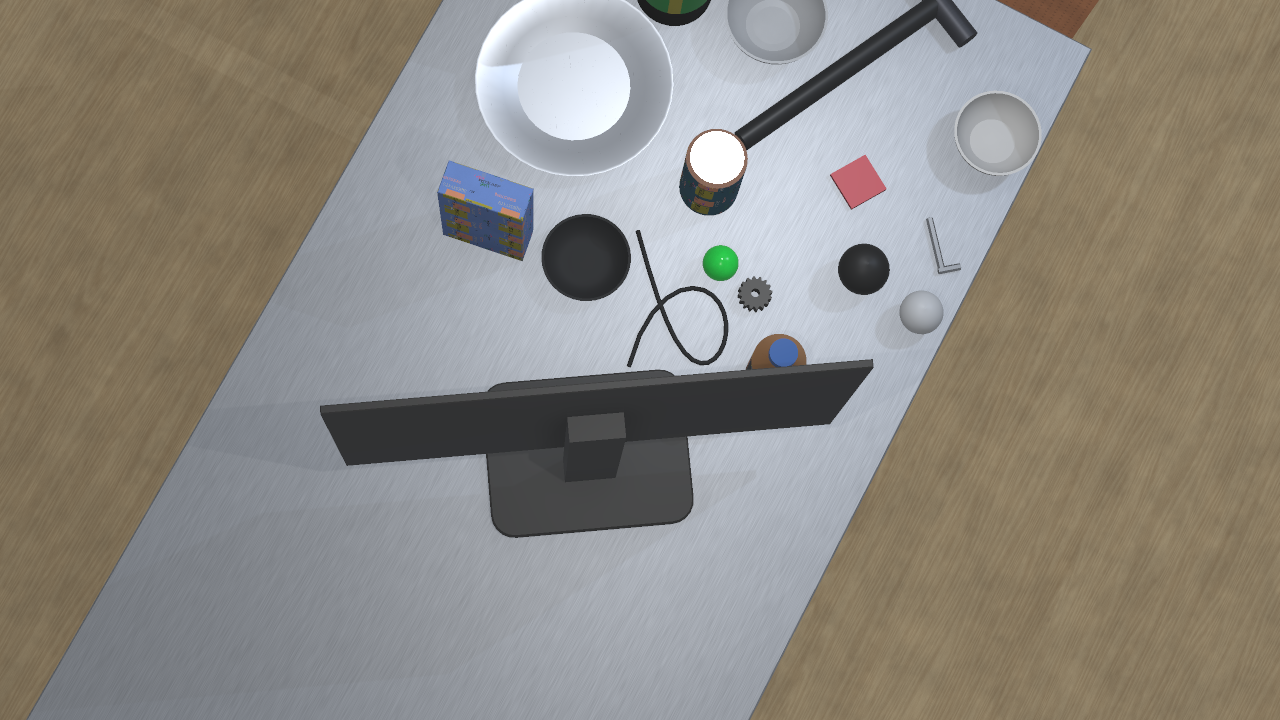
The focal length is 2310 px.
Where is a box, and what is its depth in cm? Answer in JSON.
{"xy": [486, 210], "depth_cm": 238.4}
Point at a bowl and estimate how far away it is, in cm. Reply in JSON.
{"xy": [997, 133], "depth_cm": 260.3}
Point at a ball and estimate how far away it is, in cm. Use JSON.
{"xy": [720, 263], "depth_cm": 252.1}
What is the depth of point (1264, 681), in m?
3.22
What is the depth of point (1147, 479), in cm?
327.1
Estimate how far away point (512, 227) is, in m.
2.42
